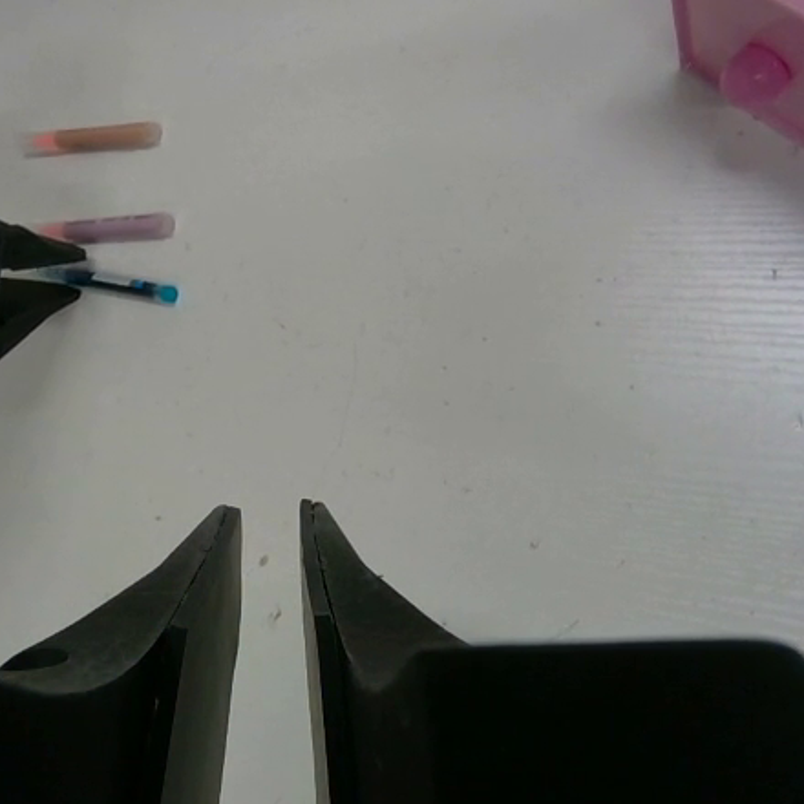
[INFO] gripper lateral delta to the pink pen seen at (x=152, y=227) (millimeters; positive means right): -74
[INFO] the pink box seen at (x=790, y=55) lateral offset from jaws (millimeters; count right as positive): 154
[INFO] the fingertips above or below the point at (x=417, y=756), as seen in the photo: above
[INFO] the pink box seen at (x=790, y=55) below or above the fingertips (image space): above
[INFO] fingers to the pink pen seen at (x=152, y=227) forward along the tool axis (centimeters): 26.6
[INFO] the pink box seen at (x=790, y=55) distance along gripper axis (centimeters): 14.0
